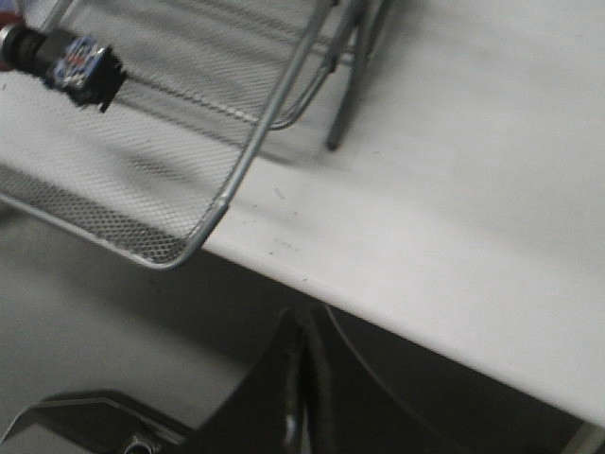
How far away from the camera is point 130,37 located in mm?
412

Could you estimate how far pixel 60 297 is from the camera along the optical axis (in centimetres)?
107.0

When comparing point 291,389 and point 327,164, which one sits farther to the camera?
point 327,164

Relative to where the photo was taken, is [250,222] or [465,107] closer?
[250,222]

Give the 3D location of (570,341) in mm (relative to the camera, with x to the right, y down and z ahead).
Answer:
(184, 85, 319)

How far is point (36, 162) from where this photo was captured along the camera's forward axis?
0.380 meters

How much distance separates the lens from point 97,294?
1.065m

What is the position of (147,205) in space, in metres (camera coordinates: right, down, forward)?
(-0.117, -0.008, 0.360)

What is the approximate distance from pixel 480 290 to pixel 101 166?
0.304m

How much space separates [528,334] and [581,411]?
5.6 centimetres

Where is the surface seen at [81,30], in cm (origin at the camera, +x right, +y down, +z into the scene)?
(-19.5, -16.6, 42.0)

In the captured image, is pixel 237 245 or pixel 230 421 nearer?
pixel 230 421

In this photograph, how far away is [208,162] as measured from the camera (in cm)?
37.4

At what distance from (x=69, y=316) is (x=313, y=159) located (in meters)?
0.902

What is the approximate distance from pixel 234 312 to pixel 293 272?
28.42 inches

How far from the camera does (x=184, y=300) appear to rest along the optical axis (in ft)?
3.446

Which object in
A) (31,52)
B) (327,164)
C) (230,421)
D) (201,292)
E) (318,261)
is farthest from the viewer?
(201,292)

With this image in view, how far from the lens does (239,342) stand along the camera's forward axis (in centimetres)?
100.6

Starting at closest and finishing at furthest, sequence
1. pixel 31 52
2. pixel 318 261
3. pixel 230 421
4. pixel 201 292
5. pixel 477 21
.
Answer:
pixel 230 421 < pixel 31 52 < pixel 318 261 < pixel 477 21 < pixel 201 292

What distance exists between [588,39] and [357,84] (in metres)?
0.220

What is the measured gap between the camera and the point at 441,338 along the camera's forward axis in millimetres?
320

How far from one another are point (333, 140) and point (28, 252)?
1013mm

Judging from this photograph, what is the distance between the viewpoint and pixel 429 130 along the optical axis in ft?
1.260
